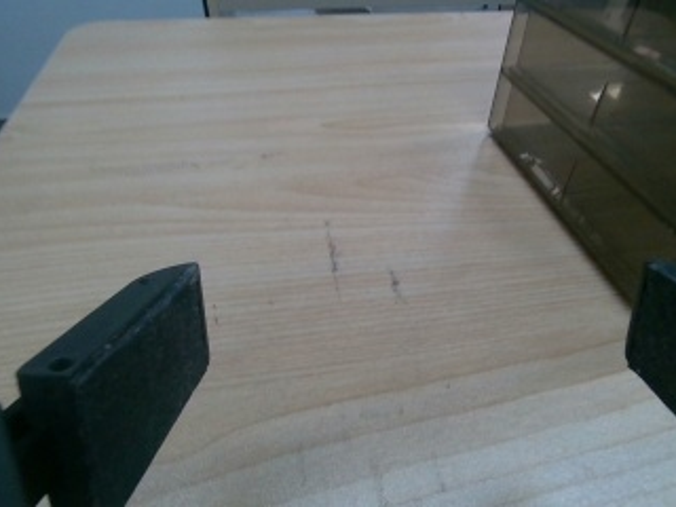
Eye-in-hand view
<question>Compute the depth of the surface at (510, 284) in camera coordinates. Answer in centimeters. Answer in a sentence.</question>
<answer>The z-distance from the camera to the surface at (510, 284) is 17 cm.</answer>
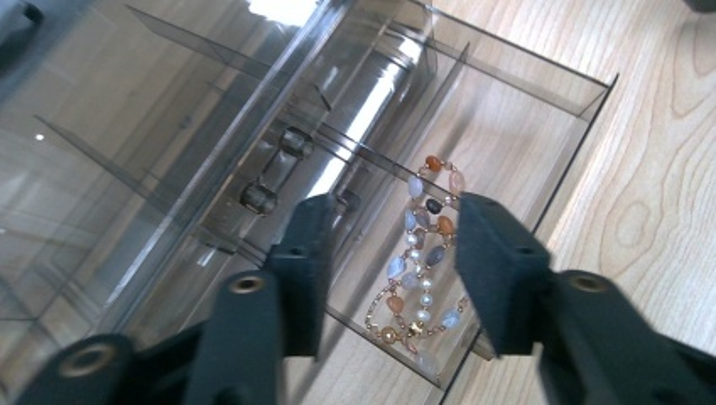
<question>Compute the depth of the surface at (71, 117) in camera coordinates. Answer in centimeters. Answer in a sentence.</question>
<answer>The z-distance from the camera to the surface at (71, 117) is 19 cm.</answer>
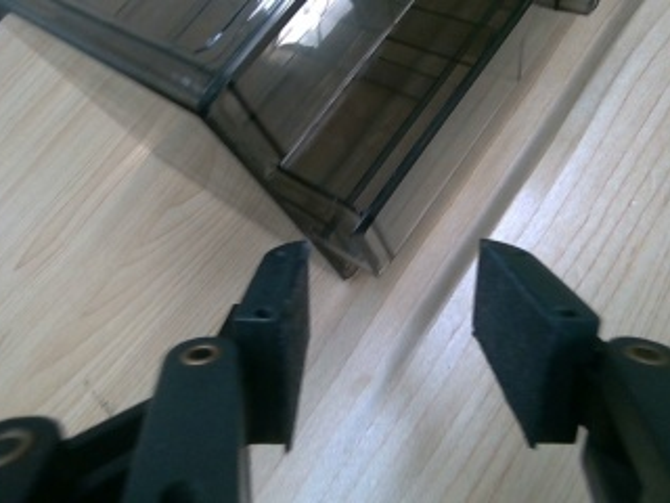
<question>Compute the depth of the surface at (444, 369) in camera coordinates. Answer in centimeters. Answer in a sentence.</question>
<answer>The z-distance from the camera to the surface at (444, 369) is 16 cm.</answer>
